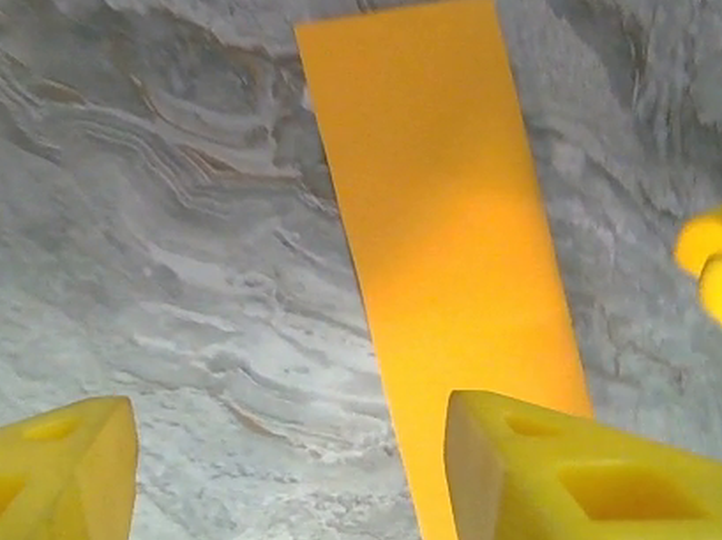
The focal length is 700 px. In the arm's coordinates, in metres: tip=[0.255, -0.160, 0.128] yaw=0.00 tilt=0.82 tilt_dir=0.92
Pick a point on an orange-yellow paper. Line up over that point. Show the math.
Orange-yellow paper: at (419, 117)
Going straight down, the gripper lands at: (60, 359)
Offset right in the picture ≈ 0.131 m
Offset up in the picture ≈ 0.085 m
Picture right, in the arm's axes = (cos(yaw), sin(yaw)) = (cos(0.00), sin(0.00)) = (1.000, 0.000)
Picture up, in the arm's axes = (-sin(yaw), cos(yaw)) = (0.000, 1.000)
Move = offset right * picture right + offset up * picture up = 0.131 * (1.000, 0.000) + 0.085 * (0.000, 1.000) = (0.131, 0.085) m
Target = tip + move = (0.255, -0.160) + (0.131, 0.085) = (0.386, -0.075) m
Distance to move = sqrt(0.131^2 + 0.085^2) = 0.156 m
Lined up to begin with (within 0.02 m)? 0.156 >= 0.02, so no
